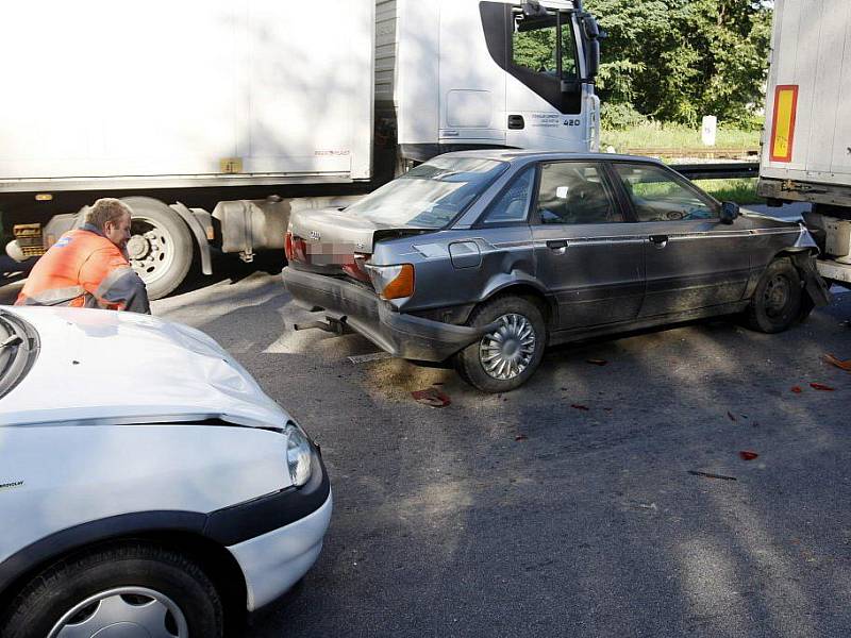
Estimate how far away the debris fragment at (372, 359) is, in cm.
694.1
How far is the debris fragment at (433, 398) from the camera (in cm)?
611.1
